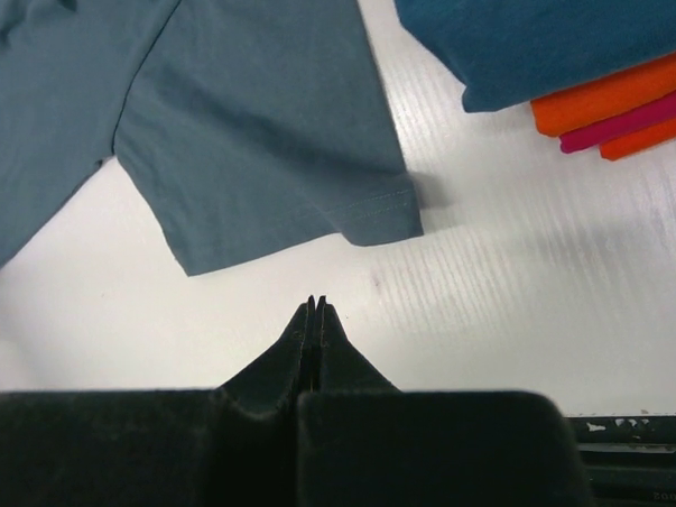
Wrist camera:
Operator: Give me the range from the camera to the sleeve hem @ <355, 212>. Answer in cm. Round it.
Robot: Depth: 23 centimeters.
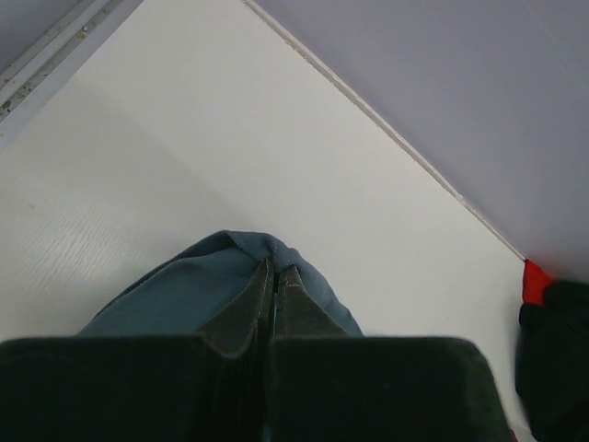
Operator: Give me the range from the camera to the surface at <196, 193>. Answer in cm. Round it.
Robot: Depth: 41 centimeters.
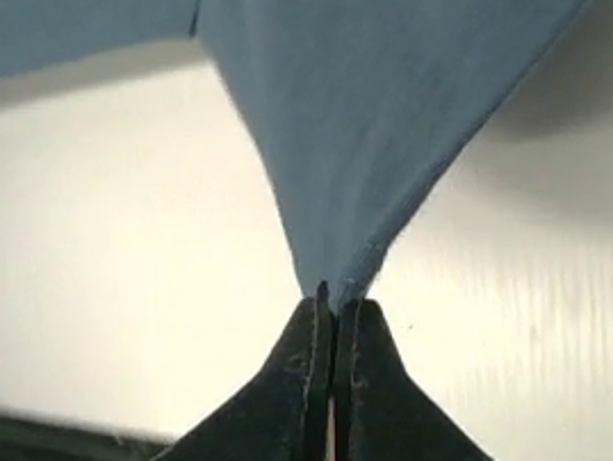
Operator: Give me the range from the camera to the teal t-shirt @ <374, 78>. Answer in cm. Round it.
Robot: Depth: 33 centimeters.
